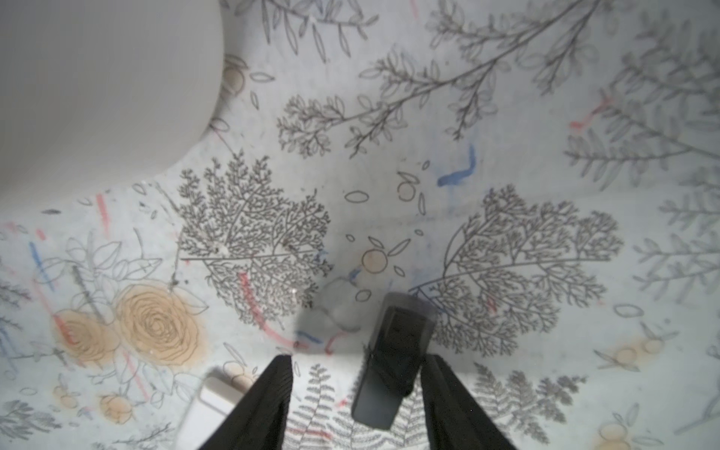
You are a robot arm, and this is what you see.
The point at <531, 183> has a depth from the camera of 3.1 in.
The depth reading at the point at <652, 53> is 2.7 in.
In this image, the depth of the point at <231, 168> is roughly 3.4 in.
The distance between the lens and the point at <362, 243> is 3.5 in.
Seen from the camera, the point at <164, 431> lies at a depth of 4.9 in.
